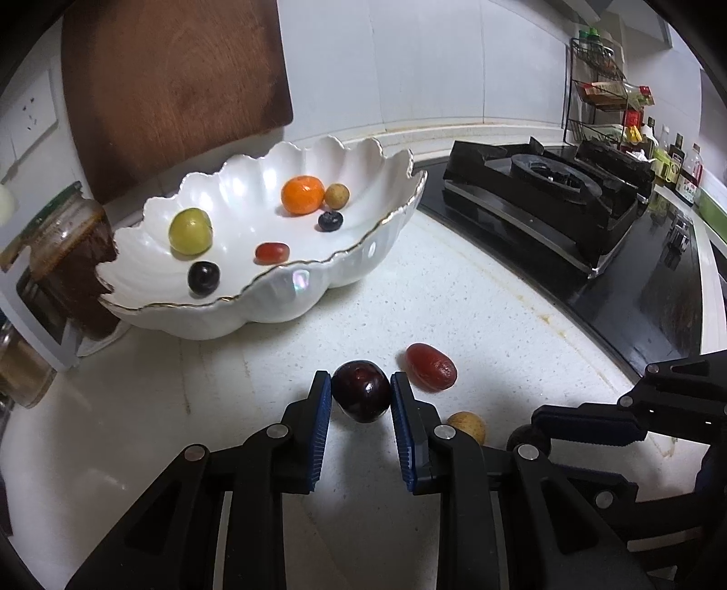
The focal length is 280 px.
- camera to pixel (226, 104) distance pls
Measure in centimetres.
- Around 22.4 cm
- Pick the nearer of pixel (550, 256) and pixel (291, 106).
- Pixel (550, 256)
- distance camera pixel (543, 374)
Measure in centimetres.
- Around 13.8 cm
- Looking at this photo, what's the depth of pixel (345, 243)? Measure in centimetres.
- Around 22.6 cm
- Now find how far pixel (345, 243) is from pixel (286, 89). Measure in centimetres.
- Around 21.6 cm
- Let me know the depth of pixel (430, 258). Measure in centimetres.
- Around 21.8 cm
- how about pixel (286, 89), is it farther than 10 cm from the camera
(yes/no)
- Yes
